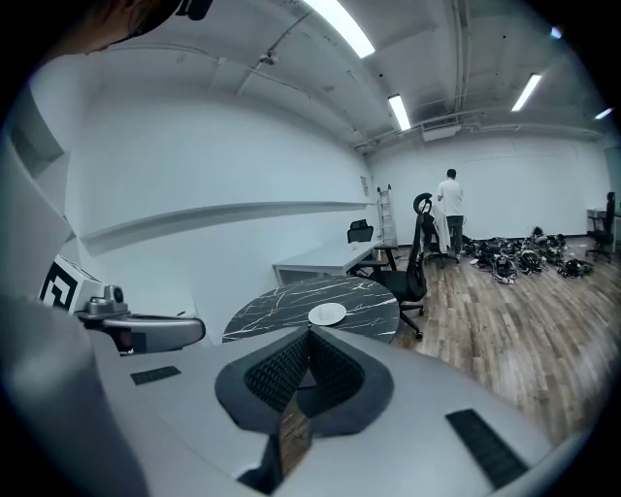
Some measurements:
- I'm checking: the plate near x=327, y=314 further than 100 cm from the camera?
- no
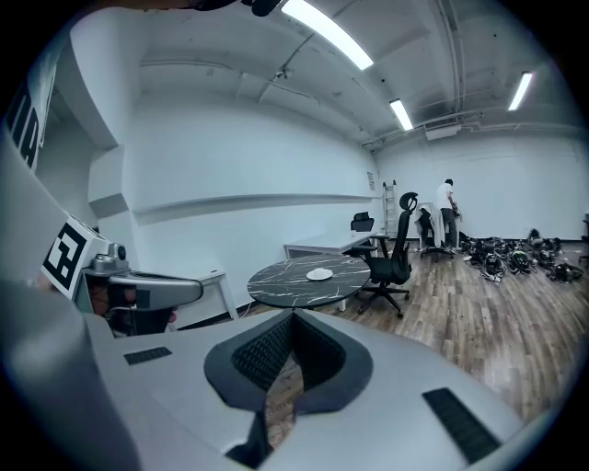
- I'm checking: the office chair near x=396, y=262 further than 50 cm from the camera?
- yes
